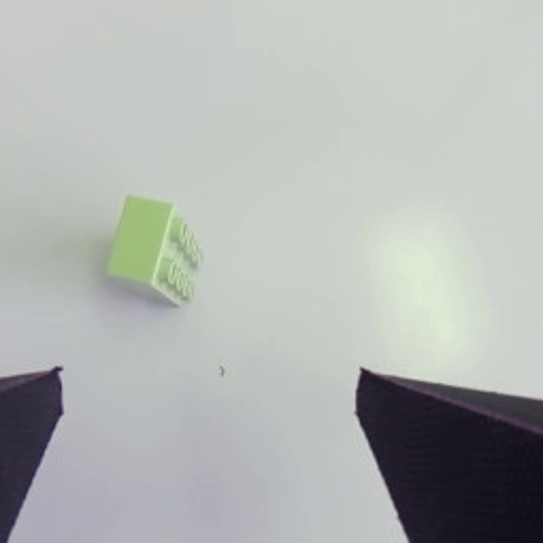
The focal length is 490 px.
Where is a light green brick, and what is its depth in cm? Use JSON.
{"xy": [156, 250], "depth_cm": 17.2}
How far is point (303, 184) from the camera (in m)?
0.238
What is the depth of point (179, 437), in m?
0.218
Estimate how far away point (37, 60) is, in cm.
27.5
